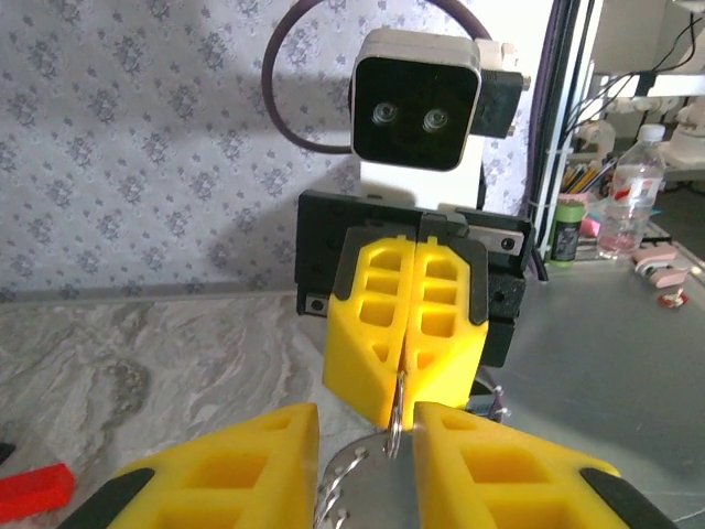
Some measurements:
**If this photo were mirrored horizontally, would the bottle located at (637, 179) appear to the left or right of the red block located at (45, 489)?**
left

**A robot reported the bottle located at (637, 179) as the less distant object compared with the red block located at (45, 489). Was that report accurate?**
no

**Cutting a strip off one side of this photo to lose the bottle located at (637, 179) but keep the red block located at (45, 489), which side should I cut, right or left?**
right

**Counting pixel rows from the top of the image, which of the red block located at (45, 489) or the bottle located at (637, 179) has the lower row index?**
the bottle

